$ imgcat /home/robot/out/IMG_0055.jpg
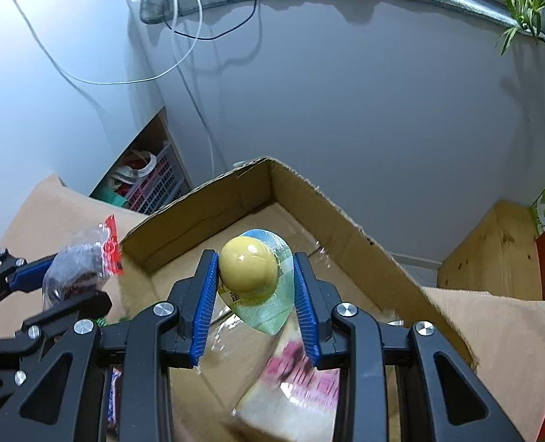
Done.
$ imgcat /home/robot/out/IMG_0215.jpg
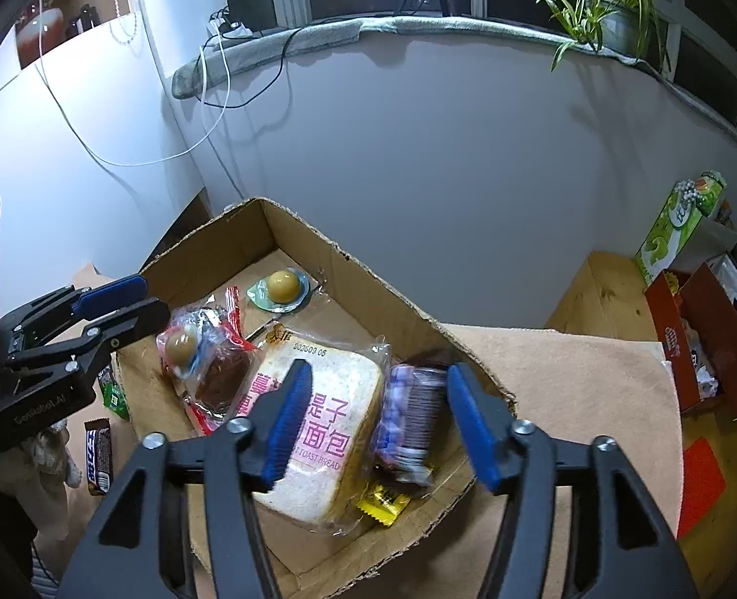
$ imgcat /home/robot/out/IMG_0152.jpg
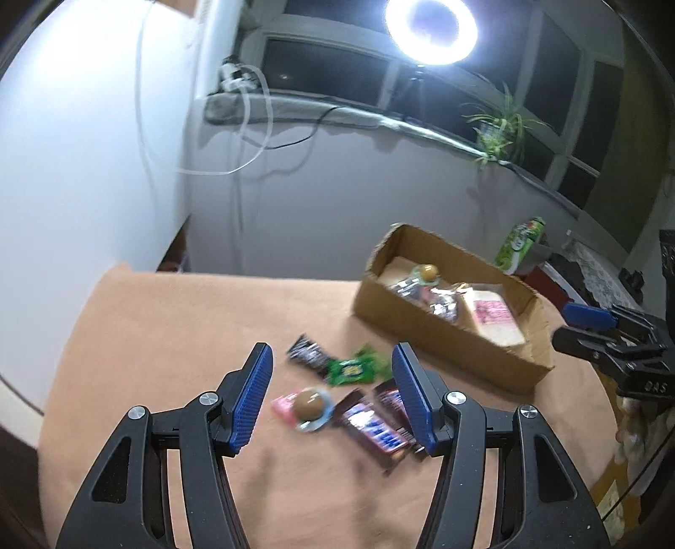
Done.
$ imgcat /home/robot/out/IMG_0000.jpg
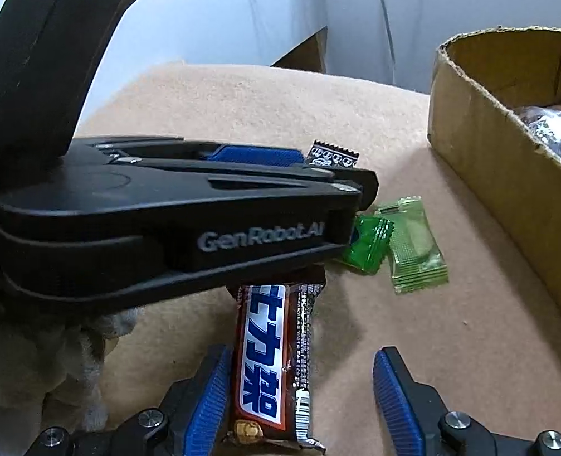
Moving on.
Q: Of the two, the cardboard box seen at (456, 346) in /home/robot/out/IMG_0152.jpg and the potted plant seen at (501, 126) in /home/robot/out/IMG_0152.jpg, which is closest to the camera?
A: That would be the cardboard box.
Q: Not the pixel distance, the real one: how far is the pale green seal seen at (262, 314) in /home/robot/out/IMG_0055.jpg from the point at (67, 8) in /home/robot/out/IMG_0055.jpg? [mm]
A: 590 mm or so.
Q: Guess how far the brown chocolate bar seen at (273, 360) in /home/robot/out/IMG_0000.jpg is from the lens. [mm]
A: Depth: 111 mm.
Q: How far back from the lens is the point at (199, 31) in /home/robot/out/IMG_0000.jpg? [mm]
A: The depth is 406 mm.
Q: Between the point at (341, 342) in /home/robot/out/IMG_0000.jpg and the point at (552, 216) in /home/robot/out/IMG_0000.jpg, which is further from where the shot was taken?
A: The more distant is the point at (341, 342) in /home/robot/out/IMG_0000.jpg.
